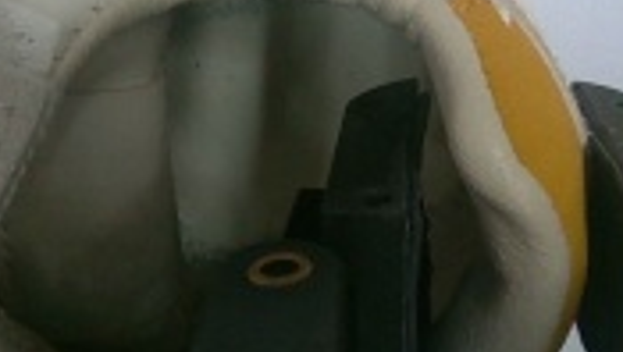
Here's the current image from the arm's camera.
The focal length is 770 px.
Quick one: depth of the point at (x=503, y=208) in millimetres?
60
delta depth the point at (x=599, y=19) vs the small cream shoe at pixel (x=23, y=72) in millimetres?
69
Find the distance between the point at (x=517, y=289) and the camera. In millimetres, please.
62
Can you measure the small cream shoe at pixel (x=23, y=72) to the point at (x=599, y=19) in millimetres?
103
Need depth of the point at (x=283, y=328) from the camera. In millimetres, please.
65
